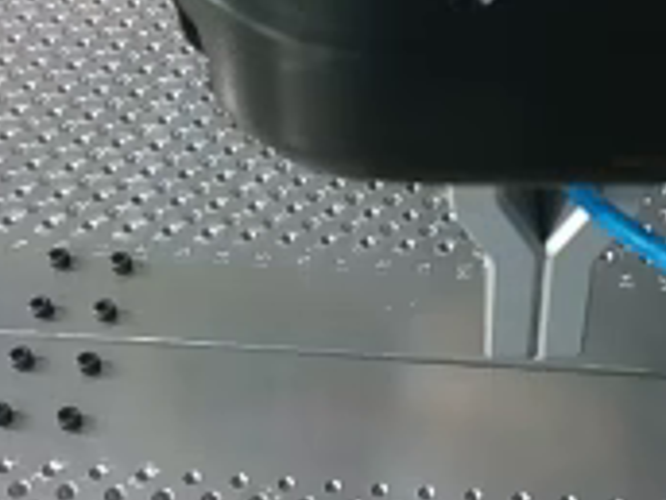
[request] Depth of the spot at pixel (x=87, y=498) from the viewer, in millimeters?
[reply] It's about 503 mm away.
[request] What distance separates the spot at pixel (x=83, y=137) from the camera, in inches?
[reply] It's 25.7 in away.
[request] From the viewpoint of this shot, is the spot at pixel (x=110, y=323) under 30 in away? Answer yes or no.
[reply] Yes
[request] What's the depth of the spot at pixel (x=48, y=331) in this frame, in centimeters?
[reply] I'd estimate 56.3 cm.
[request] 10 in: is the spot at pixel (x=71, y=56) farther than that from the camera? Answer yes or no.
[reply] Yes
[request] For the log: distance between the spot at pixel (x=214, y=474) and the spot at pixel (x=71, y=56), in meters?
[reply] Around 0.299 m, point to point.
